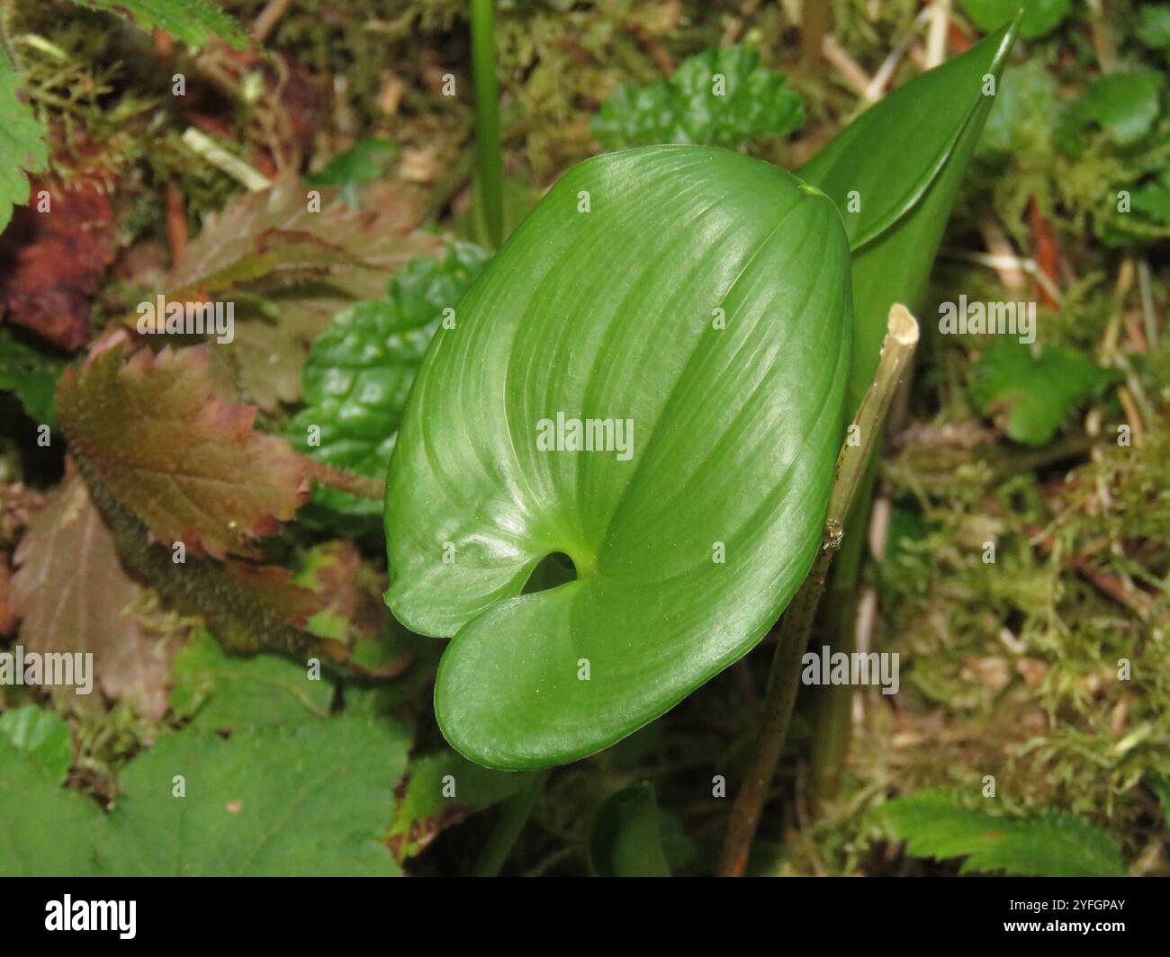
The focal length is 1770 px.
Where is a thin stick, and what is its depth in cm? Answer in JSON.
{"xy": [814, 594], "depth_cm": 24.6}
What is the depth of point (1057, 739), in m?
0.311
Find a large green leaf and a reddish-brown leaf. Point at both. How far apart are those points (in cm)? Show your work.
Large green leaf: pixel (639, 493), depth: about 22.6 cm
Reddish-brown leaf: pixel (179, 450), depth: about 28.3 cm
Offset in the image plane: about 7.2 cm
Depth offset = 28.3 - 22.6 = 5.7 cm
Straight-line distance = sqrt(offset in the image plane^2 + depth offset^2) = sqrt(7.2^2 + 5.7^2) = 9.2 cm
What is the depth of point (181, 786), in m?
0.283
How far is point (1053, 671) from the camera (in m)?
0.320
